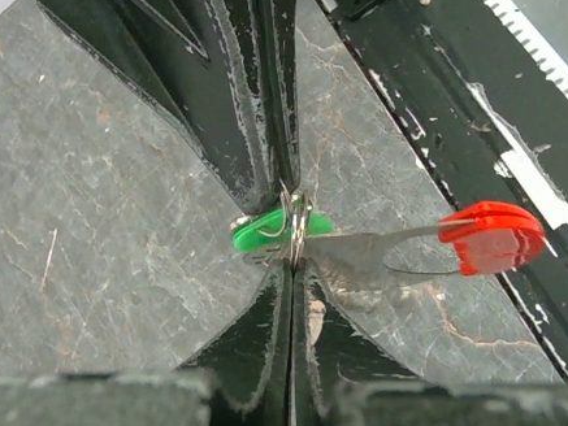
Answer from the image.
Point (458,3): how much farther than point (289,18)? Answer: About 34.8 cm.
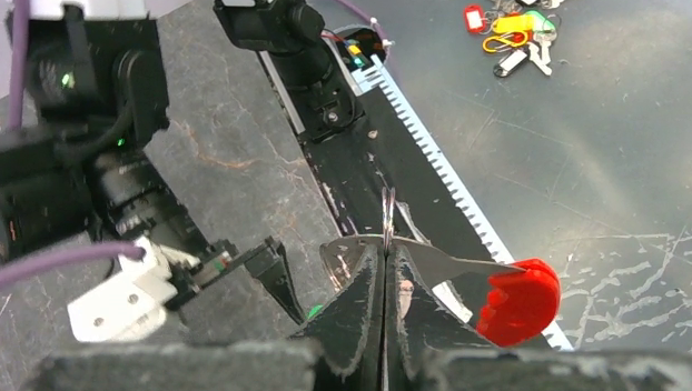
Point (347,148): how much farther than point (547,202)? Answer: About 9.7 cm.
